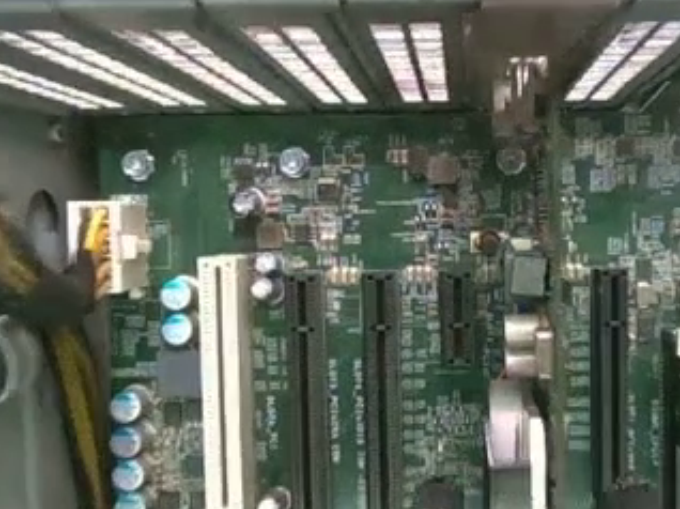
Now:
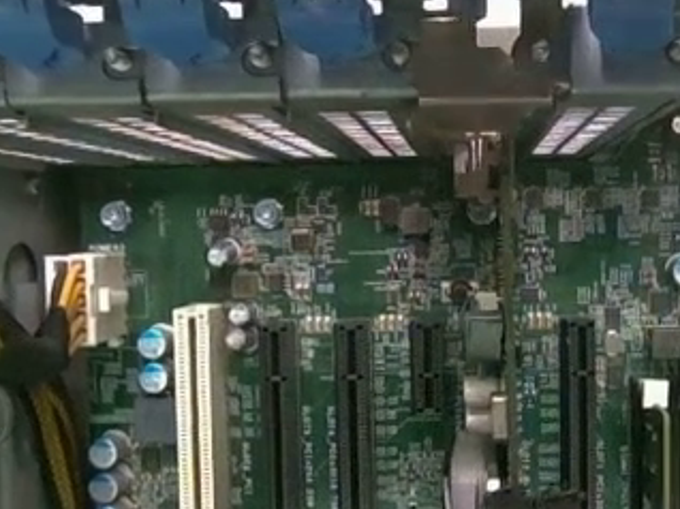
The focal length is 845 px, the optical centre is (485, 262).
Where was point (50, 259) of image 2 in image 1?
[73, 205]
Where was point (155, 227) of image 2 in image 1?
[177, 177]
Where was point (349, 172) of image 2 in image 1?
[376, 121]
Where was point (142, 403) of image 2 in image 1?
[164, 355]
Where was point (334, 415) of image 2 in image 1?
[361, 368]
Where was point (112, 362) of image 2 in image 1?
[133, 315]
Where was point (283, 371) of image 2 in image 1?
[310, 321]
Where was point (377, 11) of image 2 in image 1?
out of view
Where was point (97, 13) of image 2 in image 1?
out of view
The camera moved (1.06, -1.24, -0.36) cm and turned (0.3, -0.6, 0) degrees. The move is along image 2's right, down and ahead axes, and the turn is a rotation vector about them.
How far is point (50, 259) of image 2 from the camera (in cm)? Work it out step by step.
Match in image 1: (73, 205)
Lens distortion: small
Corrected for the turn = (73, 205) rotated by (-0.3, 0.6, 0) degrees = (84, 210)
Disparity in y = 210 - 259 = -49 px
Pixels from centre = 210 - 262 = -52 px
Depth = (focal length * move down - pixels from centre * move ahead) / disparity = (845 * (-1.24) - (-52) * (-0.36)) / (-49) = (-1047.8 - 18.72) / (-49) = -1066.52 / (-49) = 21.8 cm
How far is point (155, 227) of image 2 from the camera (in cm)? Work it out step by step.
Match in image 1: (177, 177)
Lens distortion: small
Corrected for the turn = (177, 177) rotated by (-0.3, 0.6, 0) degrees = (187, 182)
Disparity in y = 182 - 227 = -45 px
Pixels from centre = 182 - 262 = -80 px
Depth = (focal length * move down - pixels from centre * move ahead) / disparity = (845 * (-1.24) - (-80) * (-0.36)) / (-45) = (-1047.8 - 28.8) / (-45) = -1076.6 / (-45) = 23.9 cm
